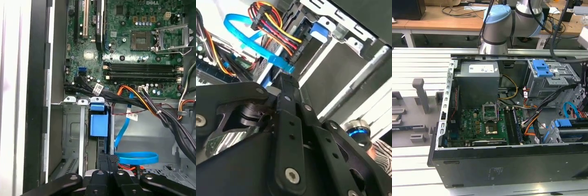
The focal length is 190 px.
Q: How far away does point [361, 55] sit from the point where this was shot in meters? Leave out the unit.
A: 0.188
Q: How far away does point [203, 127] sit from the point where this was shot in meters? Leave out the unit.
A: 0.066
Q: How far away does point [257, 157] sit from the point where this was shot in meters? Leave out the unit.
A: 0.072
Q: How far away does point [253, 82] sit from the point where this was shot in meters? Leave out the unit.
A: 0.113
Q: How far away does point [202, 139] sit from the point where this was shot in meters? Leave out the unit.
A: 0.065
